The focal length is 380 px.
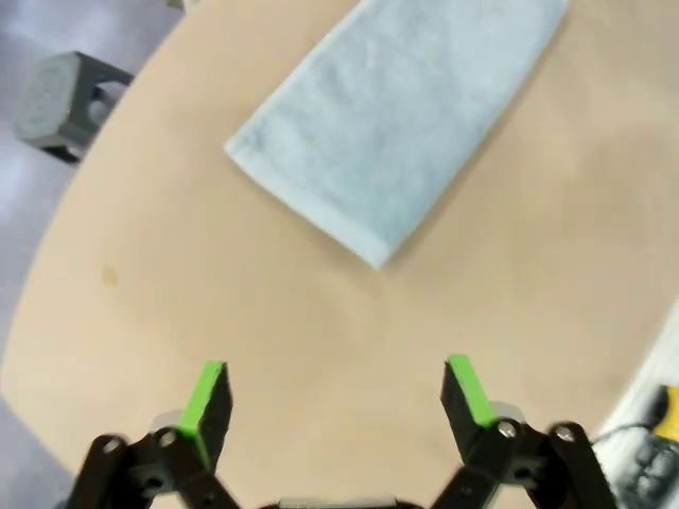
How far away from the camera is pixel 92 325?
12.75 inches

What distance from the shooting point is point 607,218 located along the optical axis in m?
0.30

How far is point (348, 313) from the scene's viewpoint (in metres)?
0.31

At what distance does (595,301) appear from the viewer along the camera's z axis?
0.31 meters

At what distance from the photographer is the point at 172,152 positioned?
317 millimetres

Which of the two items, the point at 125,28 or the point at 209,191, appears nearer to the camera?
the point at 209,191

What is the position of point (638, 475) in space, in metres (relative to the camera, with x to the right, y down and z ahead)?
(0.501, 0.357, 0.423)

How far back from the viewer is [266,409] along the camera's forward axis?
319mm

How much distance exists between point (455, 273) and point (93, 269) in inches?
13.20

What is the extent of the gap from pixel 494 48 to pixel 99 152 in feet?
1.30

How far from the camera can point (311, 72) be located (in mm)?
310

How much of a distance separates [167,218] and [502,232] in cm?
29.3

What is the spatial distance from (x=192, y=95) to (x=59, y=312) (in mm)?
258

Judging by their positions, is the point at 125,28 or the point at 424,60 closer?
the point at 424,60

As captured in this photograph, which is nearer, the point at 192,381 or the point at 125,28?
the point at 192,381

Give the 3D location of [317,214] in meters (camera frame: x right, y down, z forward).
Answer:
(-0.016, -0.038, 0.313)

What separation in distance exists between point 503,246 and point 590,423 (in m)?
0.21

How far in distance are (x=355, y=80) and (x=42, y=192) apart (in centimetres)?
149.9

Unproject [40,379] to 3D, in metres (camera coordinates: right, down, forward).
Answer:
(-0.336, 0.133, 0.329)

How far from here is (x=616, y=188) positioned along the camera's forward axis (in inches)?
11.88

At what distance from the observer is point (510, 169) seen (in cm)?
30.6
